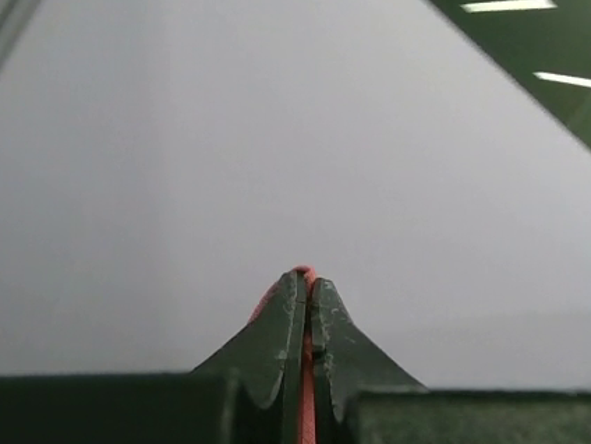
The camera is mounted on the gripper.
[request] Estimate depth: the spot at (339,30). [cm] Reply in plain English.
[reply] In this image, the depth of the spot at (339,30) is roughly 68.8 centimetres.
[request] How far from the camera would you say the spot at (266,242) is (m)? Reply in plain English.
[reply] The depth of the spot at (266,242) is 0.774 metres.
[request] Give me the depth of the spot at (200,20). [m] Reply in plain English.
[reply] Relative to the camera, the spot at (200,20) sits at a depth of 0.666 metres.
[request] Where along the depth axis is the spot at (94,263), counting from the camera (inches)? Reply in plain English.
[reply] The spot at (94,263) has a depth from the camera of 29.7 inches.
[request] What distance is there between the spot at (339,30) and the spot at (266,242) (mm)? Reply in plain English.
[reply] As the crow flies, the spot at (339,30) to the spot at (266,242) is 301 millimetres.
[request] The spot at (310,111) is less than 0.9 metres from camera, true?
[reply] yes
